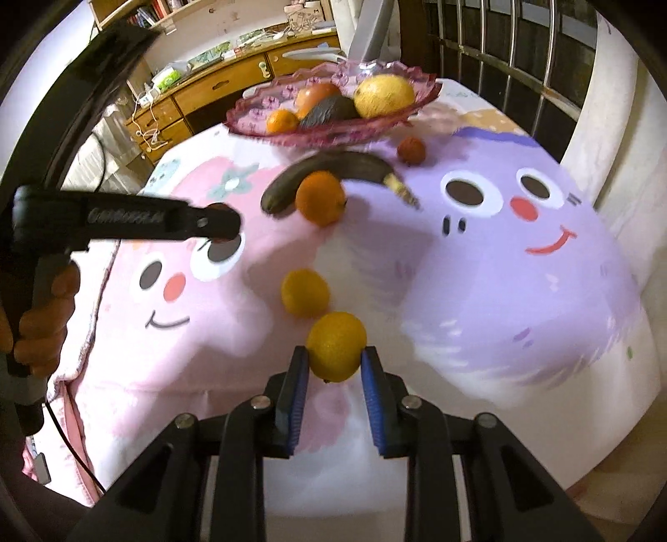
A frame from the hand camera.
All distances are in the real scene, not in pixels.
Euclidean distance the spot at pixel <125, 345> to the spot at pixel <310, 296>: 231 millimetres
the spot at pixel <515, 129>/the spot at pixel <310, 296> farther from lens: The spot at pixel <515, 129>
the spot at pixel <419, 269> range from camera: 187 millimetres
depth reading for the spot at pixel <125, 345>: 209 millimetres
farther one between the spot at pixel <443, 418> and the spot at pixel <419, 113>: The spot at pixel <419, 113>
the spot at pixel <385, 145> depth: 266 millimetres
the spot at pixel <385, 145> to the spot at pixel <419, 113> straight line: 112 millimetres
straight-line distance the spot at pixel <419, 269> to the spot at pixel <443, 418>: 135 millimetres
